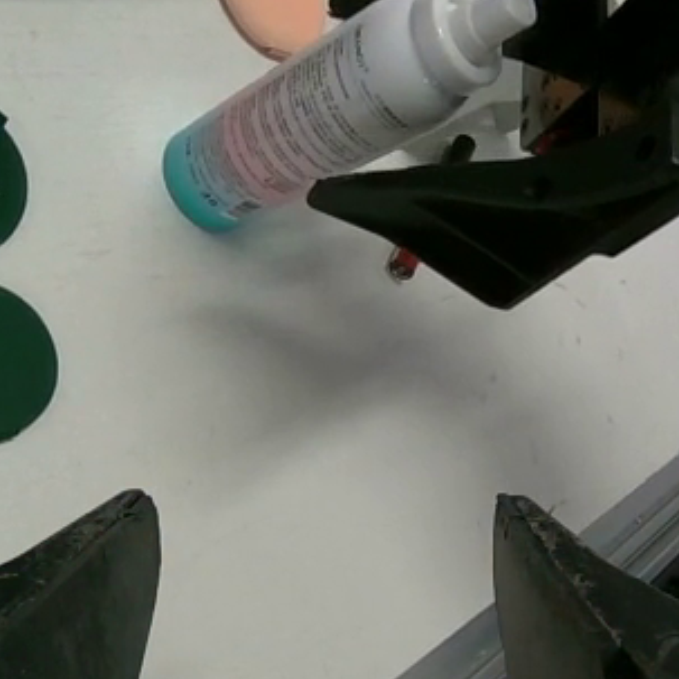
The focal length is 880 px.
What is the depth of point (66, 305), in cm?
30.9
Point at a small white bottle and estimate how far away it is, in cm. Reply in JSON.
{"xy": [339, 88], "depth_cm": 28.0}
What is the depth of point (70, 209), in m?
0.32
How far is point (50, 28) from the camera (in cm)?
32.1
